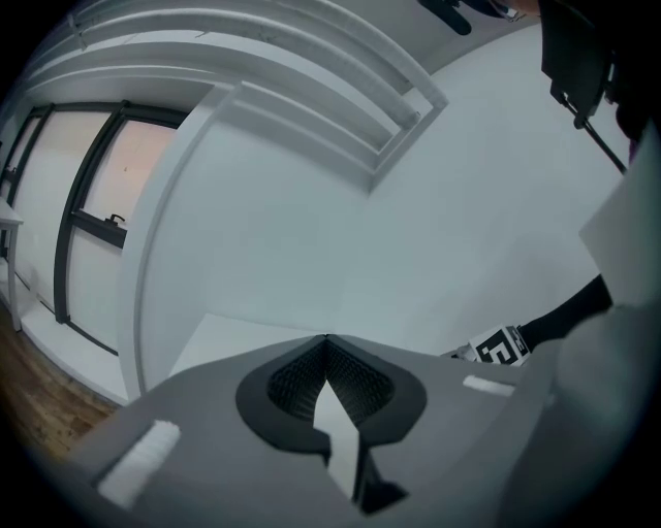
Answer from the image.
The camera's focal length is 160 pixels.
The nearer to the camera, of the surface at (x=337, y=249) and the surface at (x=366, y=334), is the surface at (x=366, y=334).
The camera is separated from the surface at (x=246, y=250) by 62 cm.
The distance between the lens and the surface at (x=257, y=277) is 65 cm.
